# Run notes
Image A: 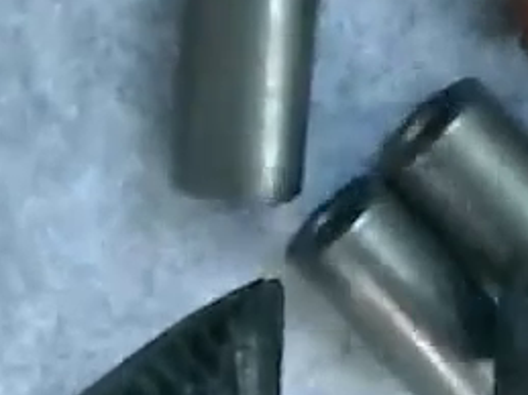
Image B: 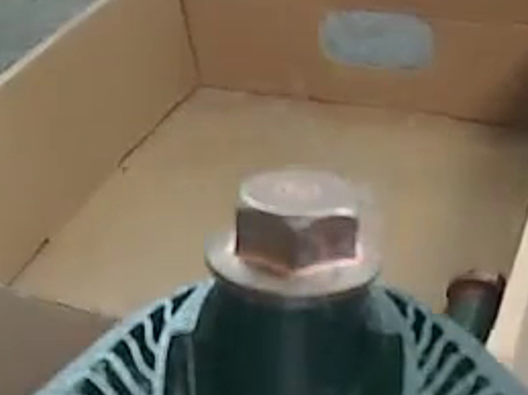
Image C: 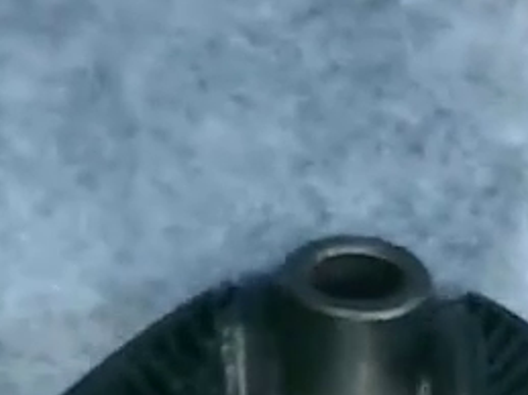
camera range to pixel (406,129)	10.7 centimeters
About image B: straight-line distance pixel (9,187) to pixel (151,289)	5.7 centimeters
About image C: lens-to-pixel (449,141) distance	10.7 centimeters
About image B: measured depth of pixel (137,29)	36.5 centimeters
